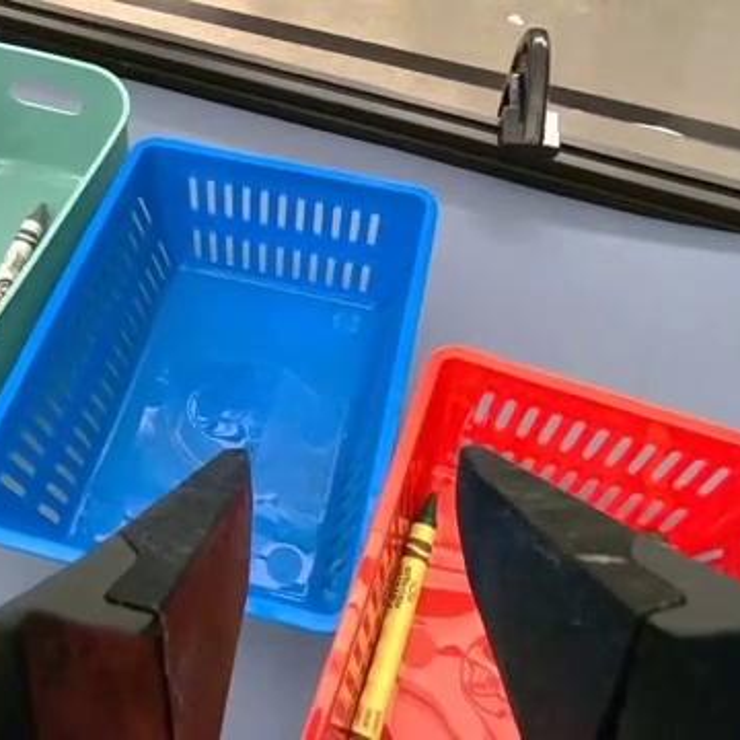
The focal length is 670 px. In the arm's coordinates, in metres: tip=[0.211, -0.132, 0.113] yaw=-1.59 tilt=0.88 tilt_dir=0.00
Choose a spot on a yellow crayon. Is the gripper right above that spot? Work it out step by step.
Yellow crayon: at (379, 681)
Spot straight below the gripper: (348, 577)
Offset right in the picture ≈ 0.010 m
Offset up in the picture ≈ -0.020 m
Picture right, in the arm's axes = (cos(yaw), sin(yaw)) = (cos(-1.59), sin(-1.59)) = (-0.019, -1.000)
Picture up, in the arm's axes = (-sin(yaw), cos(yaw)) = (1.000, -0.019)
Move = offset right × picture right + offset up × picture up = 0.010 × (-0.019, -1.000) + (-0.020) × (1.000, -0.019) = (-0.020, -0.010) m
Goal = tip + move = (0.211, -0.132) + (-0.020, -0.010) = (0.191, -0.142) m
Distance to move = √((-0.020)² + (-0.010)²) = 0.022 m
Lined up (within 0.02 m)? 0.022 ≥ 0.02, so no
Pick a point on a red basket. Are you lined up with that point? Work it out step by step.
Red basket: at (699, 484)
Spot straight below the gripper: (348, 577)
Offset right in the picture ≈ 0.108 m
Offset up in the picture ≈ 0.032 m
Picture right, in the arm's axes = (cos(yaw), sin(yaw)) = (cos(-1.59), sin(-1.59)) = (-0.019, -1.000)
Picture up, in the arm's axes = (-sin(yaw), cos(yaw)) = (1.000, -0.019)
Move = offset right × picture right + offset up × picture up = 0.108 × (-0.019, -1.000) + 0.032 × (1.000, -0.019) = (0.030, -0.109) m
Goal = tip + move = (0.211, -0.132) + (0.030, -0.109) = (0.241, -0.241) m
Distance to move = √(0.030² + (-0.109)²) = 0.113 m
Lined up (within 0.02 m)? 0.113 ≥ 0.02, so no
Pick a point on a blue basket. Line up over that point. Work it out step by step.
Blue basket: at (225, 331)
Spot straight below the gripper: (348, 577)
Offset right in the picture ≈ -0.043 m
Offset up in the picture ≈ 0.108 m
Picture right, in the arm's axes = (cos(yaw), sin(yaw)) = (cos(-1.59), sin(-1.59)) = (-0.019, -1.000)
Picture up, in the arm's axes = (-sin(yaw), cos(yaw)) = (1.000, -0.019)
Move = offset right × picture right + offset up × picture up = -0.043 × (-0.019, -1.000) + 0.108 × (1.000, -0.019) = (0.109, 0.041) m
Goal = tip + move = (0.211, -0.132) + (0.109, 0.041) = (0.320, -0.091) m
Distance to move = √(0.109² + 0.041²) = 0.116 m
Lined up to begin with (within 0.02 m)? 0.116 ≥ 0.02, so no
